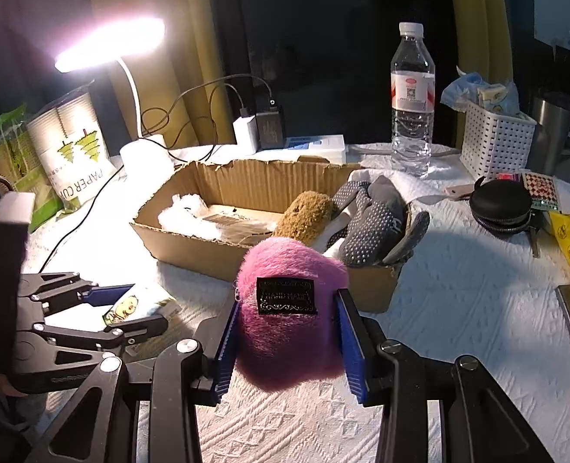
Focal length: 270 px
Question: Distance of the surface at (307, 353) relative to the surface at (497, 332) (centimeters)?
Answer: 18.9 cm

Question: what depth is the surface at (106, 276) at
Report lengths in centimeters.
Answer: 27.8 cm

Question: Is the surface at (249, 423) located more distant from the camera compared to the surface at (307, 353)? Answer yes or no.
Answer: Yes

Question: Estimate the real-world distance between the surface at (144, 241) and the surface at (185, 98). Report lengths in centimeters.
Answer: 47.7 cm

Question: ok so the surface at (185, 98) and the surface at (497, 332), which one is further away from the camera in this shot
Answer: The surface at (185, 98)

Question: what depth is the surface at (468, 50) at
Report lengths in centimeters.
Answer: 55.3 cm

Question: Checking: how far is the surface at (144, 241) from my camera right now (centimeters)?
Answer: 26.1 cm

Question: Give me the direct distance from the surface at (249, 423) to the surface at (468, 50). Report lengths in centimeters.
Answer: 102.0 cm

